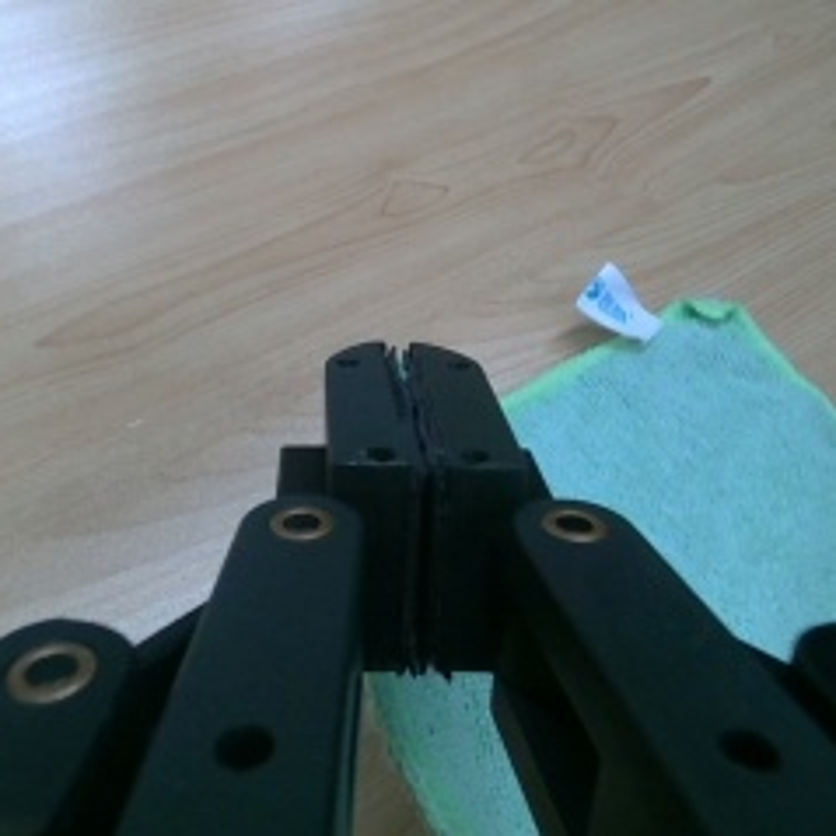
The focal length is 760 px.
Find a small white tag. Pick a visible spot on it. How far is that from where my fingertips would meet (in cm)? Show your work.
Where the fingertips would meet: at (379, 387), depth ≈ 10.8 cm
Small white tag: at (610, 306), depth ≈ 26.1 cm
Ahead = object depth − fingertip depth = 26.1 − 10.8 = 15.3 cm
Right of the fingertips ≈ 8.6 cm
Down from the fingertips ≈ -3.5 cm
Total distance = √(ahead² + right² + down²) = √(15.3² + 8.6² + (-3.5)²) = 17.9 cm
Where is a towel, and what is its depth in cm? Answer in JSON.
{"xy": [676, 428], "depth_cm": 24.2}
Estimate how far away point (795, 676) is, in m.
0.061
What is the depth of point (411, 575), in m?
0.086
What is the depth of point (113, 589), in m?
0.186
